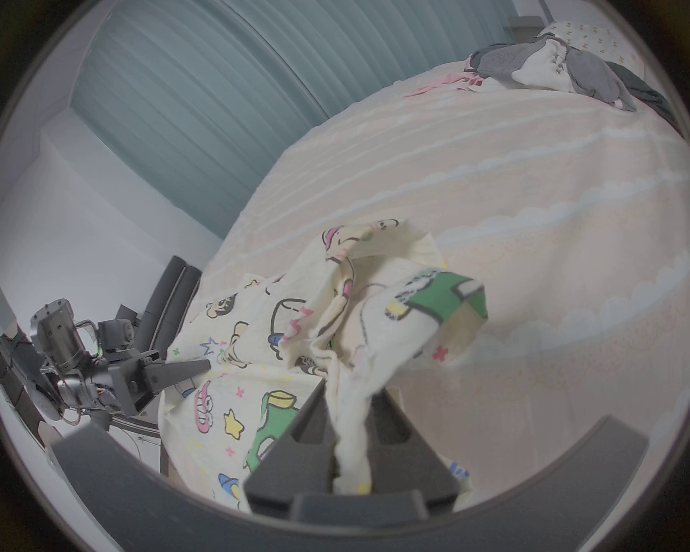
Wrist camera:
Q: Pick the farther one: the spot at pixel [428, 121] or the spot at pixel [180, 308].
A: spot at pixel [180, 308]
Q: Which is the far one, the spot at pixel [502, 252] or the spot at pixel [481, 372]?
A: spot at pixel [502, 252]
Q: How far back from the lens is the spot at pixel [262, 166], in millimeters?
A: 1311
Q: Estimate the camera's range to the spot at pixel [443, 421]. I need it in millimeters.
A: 65
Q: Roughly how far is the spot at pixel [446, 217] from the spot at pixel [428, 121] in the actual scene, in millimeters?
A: 228
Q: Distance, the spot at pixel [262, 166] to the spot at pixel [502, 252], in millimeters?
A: 1687
